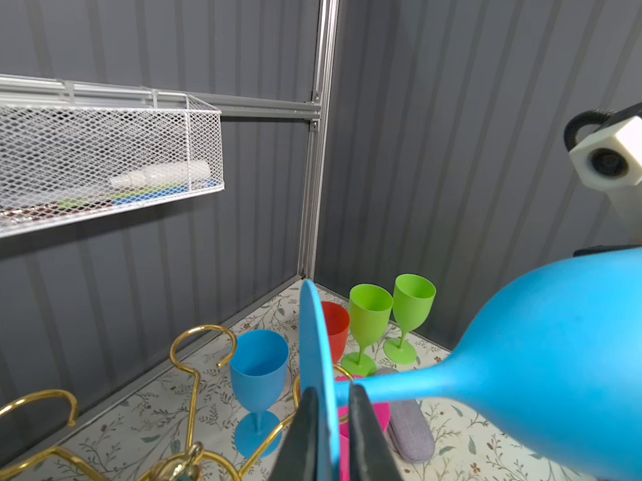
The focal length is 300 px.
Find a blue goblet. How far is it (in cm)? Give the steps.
Position in the image: (259, 361)
Opposite edges: (245, 457), (263, 330)
Size in the image = √((263 − 245)² + (457 − 330)²) = 128 px
Real size ≈ 18.5 cm
Distance = focal length × real size / size in the image = 300 × 18.5 / 128 = 43.4 cm
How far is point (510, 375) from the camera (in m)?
0.105
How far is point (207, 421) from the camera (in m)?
0.496
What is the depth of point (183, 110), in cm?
36.7
